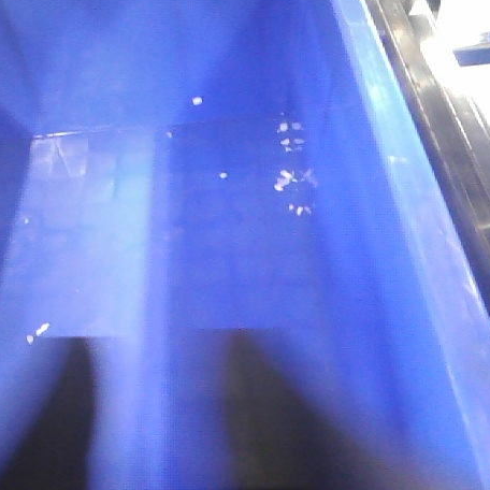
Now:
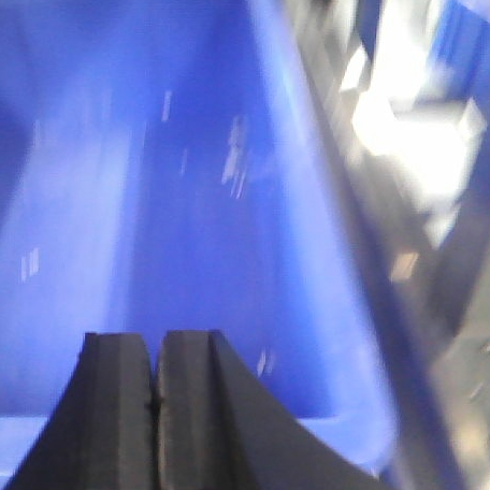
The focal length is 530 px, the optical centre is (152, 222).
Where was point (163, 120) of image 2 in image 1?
[194, 116]
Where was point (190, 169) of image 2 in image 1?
[233, 183]
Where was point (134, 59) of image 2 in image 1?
[155, 44]
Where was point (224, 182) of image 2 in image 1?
[277, 202]
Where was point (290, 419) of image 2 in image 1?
on the gripper
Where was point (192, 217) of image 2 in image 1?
[241, 257]
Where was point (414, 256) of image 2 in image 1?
out of view
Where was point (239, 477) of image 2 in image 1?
on the gripper
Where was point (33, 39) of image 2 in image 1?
[23, 27]
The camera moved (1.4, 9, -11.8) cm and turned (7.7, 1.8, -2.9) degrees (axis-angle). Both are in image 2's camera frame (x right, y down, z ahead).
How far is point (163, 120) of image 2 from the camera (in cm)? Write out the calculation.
Match in image 1: (194, 116)
Lens distortion: small
Corrected for the turn = (194, 116) rotated by (-7.7, -1.8, 2.9) degrees = (180, 190)
Shift in y = 190 - 120 = 70 px
Pixels from centre = 190 - 222 = -32 px
Depth = (focal length * move down - pixels from centre * move ahead) / shift = (530 * 9 - (-32) * (-11.8)) / 70 = (4770 - 377.6) / 70 = 4392.4 / 70 = 62.7 cm
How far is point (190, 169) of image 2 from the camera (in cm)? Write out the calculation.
Match in image 1: (233, 183)
Lens distortion: small
Corrected for the turn = (233, 183) rotated by (-7.7, -1.8, 2.9) degrees = (216, 258)
Shift in y = 258 - 169 = 89 px
Pixels from centre = 258 - 222 = 36 px
Depth = (focal length * move down - pixels from centre * move ahead) / shift = (530 * 9 - 36 * (-11.8)) / 89 = (4770 - (-424.8)) / 89 = 5194.8 / 89 = 58.4 cm
